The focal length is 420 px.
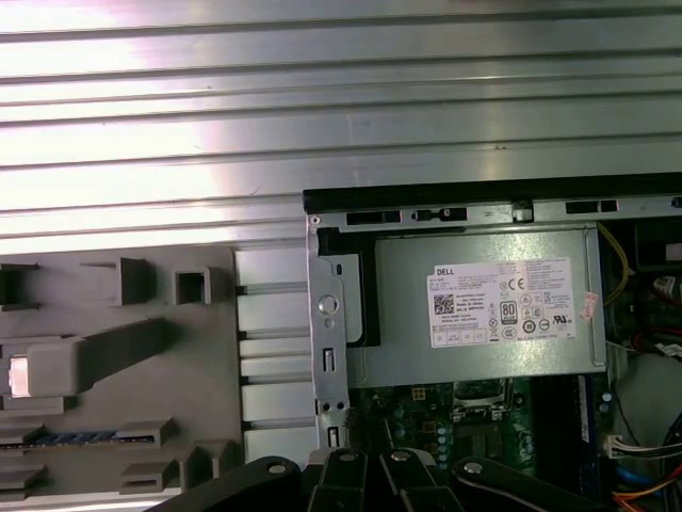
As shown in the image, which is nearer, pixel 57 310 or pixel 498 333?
pixel 498 333

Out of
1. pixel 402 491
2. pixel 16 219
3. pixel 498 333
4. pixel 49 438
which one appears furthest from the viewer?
pixel 16 219

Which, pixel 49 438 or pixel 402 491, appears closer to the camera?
pixel 402 491

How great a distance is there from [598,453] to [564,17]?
1.259 ft

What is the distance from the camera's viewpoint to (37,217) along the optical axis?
37.8 centimetres

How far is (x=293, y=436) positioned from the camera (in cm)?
37.2

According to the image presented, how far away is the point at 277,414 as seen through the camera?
0.373m

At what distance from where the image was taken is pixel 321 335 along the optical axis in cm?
20.5

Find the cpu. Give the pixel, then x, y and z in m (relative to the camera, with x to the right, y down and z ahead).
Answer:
(16, 376), at (-0.271, 0.096, 0.351)

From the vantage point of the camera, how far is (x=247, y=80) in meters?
0.383

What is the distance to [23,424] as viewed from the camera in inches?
14.23

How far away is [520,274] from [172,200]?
0.299m

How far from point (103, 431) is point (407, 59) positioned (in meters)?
0.427

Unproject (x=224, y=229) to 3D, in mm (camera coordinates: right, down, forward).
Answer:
(-103, -29, 379)

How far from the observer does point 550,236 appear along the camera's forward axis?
0.728 ft

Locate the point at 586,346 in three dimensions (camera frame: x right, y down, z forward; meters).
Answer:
(0.131, 0.044, 0.221)

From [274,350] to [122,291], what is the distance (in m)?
0.134

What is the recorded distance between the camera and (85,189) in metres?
0.379
